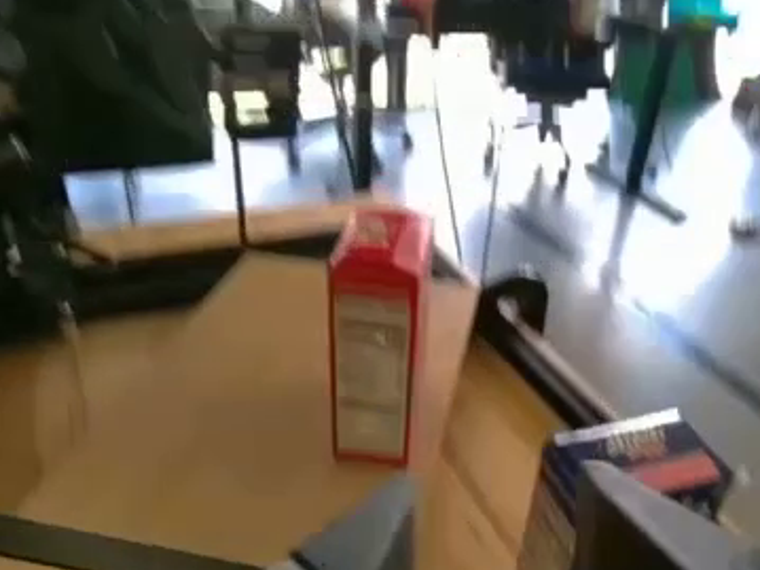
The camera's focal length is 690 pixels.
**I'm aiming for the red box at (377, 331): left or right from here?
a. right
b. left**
b

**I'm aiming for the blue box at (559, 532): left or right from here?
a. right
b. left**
a

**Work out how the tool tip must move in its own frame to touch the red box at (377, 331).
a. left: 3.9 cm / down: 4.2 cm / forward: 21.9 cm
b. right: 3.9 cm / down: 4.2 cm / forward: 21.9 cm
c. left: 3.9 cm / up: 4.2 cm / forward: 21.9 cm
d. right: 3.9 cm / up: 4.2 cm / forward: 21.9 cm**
a

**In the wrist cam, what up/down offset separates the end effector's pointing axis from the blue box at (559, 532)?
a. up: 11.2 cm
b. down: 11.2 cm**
b

